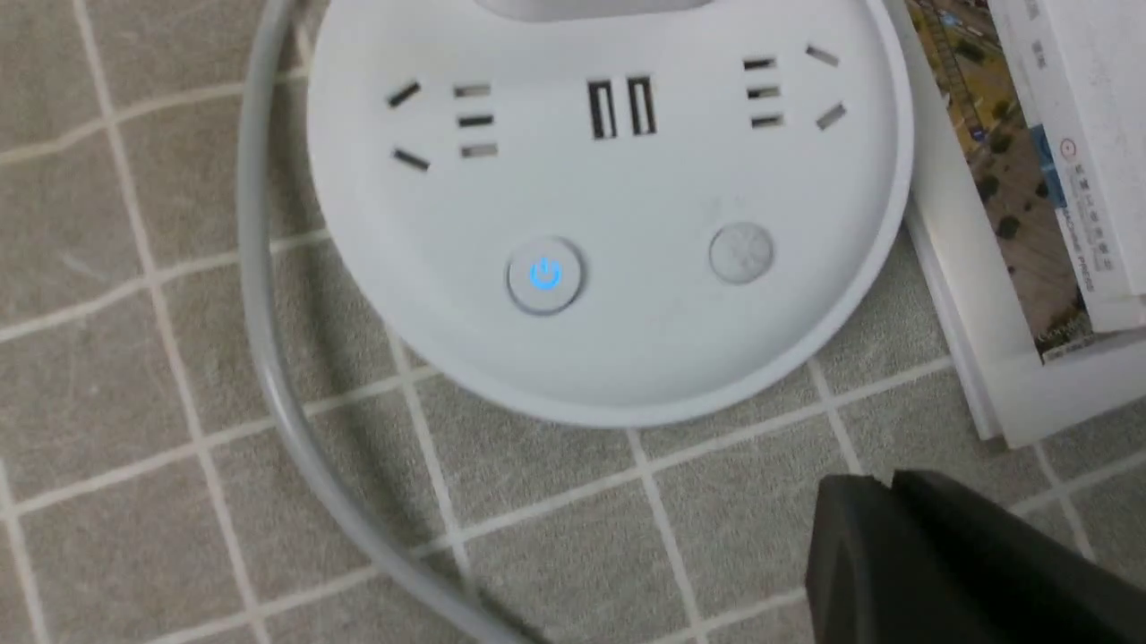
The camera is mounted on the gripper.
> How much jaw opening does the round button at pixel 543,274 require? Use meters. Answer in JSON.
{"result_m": 0.015}
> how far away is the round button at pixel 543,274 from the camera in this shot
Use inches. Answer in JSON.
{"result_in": 6.5}
